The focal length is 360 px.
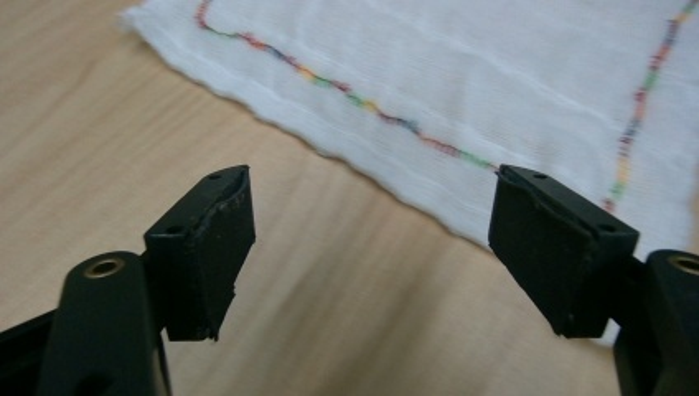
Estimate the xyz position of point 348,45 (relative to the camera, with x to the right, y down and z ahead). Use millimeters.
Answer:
(-1, -77, 179)

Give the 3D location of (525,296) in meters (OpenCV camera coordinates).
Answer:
(0.063, 0.035, 0.127)

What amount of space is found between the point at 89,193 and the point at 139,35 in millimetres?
89

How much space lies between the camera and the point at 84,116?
155mm

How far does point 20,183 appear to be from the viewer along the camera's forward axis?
0.461ft

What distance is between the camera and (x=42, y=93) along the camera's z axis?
160 mm

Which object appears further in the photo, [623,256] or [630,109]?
[630,109]

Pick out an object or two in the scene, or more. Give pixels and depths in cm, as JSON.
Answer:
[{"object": "white cloth", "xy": [462, 75], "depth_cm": 17.2}]

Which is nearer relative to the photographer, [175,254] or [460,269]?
[175,254]

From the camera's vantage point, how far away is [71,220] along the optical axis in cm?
13.5

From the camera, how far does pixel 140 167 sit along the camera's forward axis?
14.5 cm

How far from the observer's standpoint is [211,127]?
155mm

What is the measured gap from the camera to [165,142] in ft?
0.49

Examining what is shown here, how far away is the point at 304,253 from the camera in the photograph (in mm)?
132

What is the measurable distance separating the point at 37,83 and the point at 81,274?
5.90 inches

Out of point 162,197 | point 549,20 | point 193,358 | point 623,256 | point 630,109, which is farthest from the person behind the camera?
point 549,20

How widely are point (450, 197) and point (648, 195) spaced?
0.272 ft

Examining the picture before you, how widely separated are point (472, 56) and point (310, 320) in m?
0.15
